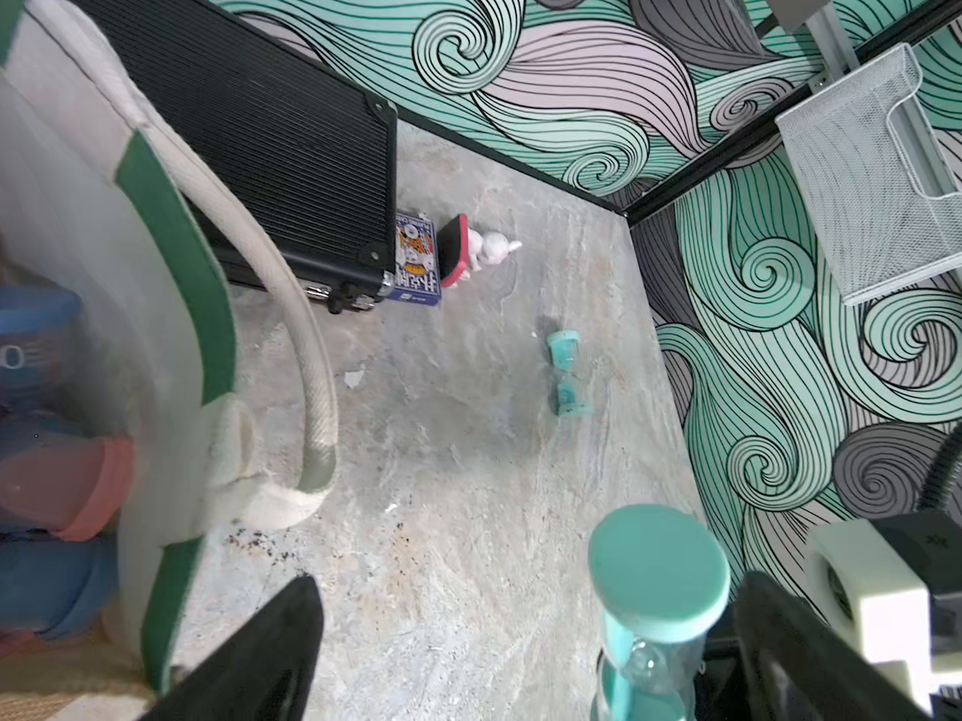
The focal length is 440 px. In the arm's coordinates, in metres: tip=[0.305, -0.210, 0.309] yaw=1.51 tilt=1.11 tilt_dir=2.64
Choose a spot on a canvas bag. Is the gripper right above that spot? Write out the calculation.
Canvas bag: pixel (76, 163)
Spot straight below the gripper: (236, 583)
Gap right in the image ~ -0.119 m
Gap up in the image ~ 0.121 m
Image right, in the arm's axes = (cos(yaw), sin(yaw)) = (cos(1.51), sin(1.51)) = (0.061, 0.998)
Image up, in the arm's axes = (-sin(yaw), cos(yaw)) = (-0.998, 0.061)
Move = gap right * image right + gap up * image up = -0.119 * (0.061, 0.998) + 0.121 * (-0.998, 0.061) = (-0.128, -0.111) m
Goal = tip + move = (0.305, -0.210) + (-0.128, -0.111) = (0.177, -0.321) m
Length of the move = sqrt((-0.128)**2 + (-0.111)**2) = 0.169 m
Lined up (within 0.02 m)? 0.169 >= 0.02, so no
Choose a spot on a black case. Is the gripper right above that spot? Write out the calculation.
Black case: pixel (287, 130)
Spot straight below the gripper: (236, 583)
Gap right in the image ~ -0.059 m, after correcting for the viewing angle (in raw pixels, the point is right of the landing spot)
Gap up in the image ~ 0.311 m
Image right, in the arm's axes = (cos(yaw), sin(yaw)) = (cos(1.51), sin(1.51)) = (0.061, 0.998)
Image up, in the arm's axes = (-sin(yaw), cos(yaw)) = (-0.998, 0.061)
Move = gap right * image right + gap up * image up = -0.059 * (0.061, 0.998) + 0.311 * (-0.998, 0.061) = (-0.314, -0.040) m
Goal = tip + move = (0.305, -0.210) + (-0.314, -0.040) = (-0.009, -0.250) m
Length of the move = sqrt((-0.314)**2 + (-0.040)**2) = 0.317 m
Lined up (within 0.02 m)? 0.317 >= 0.02, so no
